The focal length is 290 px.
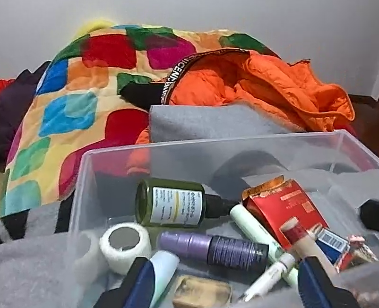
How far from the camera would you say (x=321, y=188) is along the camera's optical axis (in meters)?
0.302

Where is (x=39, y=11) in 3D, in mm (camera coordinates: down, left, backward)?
(-813, 856, -1335)

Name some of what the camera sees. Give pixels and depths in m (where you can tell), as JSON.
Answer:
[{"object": "green bottle", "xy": [171, 203], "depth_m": 0.225}, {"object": "purple bottle", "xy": [213, 248], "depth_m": 0.208}, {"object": "clear plastic bin", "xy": [228, 149]}, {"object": "colourful quilt", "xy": [114, 73], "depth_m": 0.712}, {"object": "white tape roll", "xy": [126, 243], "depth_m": 0.214}, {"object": "red box", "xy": [287, 208], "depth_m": 0.245}]

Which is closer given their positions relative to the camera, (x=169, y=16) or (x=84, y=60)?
(x=84, y=60)

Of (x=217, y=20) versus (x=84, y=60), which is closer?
(x=84, y=60)

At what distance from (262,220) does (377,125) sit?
2183 mm

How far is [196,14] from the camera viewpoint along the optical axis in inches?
62.37

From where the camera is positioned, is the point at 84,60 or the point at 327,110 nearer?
the point at 327,110

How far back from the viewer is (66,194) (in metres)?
0.413

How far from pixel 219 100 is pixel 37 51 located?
4.775 feet

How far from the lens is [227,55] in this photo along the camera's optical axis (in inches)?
21.06

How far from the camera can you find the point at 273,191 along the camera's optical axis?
25.8 centimetres

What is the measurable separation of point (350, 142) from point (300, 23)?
5.884 feet

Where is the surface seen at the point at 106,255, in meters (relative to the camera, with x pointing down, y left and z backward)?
(0.074, 0.064, -0.203)

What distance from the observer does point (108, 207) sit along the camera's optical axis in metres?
0.260

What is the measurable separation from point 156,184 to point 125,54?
0.630 metres

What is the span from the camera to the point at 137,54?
77.9 cm

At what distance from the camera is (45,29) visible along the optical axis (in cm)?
141.0
